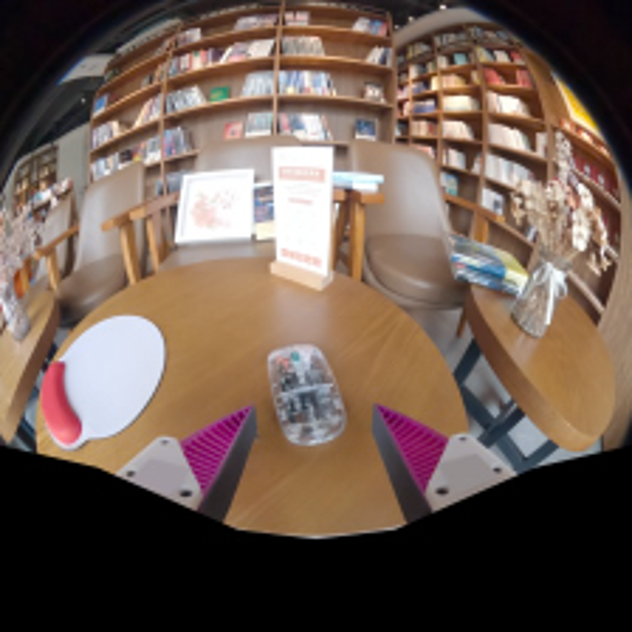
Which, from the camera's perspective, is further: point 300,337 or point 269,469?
point 300,337

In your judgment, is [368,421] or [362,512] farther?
[368,421]

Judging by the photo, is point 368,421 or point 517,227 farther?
point 517,227

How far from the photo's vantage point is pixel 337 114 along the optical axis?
1498 millimetres

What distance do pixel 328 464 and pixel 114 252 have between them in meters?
1.228

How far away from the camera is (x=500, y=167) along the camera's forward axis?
1.356m

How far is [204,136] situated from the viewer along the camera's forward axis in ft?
4.820

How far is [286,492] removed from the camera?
160mm

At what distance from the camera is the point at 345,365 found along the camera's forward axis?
274 mm

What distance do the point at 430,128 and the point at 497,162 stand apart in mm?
1412

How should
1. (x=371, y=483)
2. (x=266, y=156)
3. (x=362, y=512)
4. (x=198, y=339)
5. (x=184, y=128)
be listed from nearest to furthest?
(x=362, y=512)
(x=371, y=483)
(x=198, y=339)
(x=266, y=156)
(x=184, y=128)

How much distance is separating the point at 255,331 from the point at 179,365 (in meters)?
0.108

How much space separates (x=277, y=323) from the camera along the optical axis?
0.328 m

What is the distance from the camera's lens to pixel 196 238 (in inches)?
31.58

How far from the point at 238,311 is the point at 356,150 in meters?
0.875

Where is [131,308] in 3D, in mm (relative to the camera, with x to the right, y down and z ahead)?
(-321, -11, 338)

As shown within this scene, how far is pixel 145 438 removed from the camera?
0.176 meters

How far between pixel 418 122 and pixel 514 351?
11.638 ft

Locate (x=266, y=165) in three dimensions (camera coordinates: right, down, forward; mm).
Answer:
(-198, -597, 840)

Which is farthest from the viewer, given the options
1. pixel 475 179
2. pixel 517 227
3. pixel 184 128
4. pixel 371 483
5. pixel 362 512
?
pixel 475 179

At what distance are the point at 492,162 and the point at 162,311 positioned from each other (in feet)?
8.269

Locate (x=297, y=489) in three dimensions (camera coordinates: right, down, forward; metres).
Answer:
(-0.015, 0.142, 0.163)

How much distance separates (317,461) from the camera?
185mm
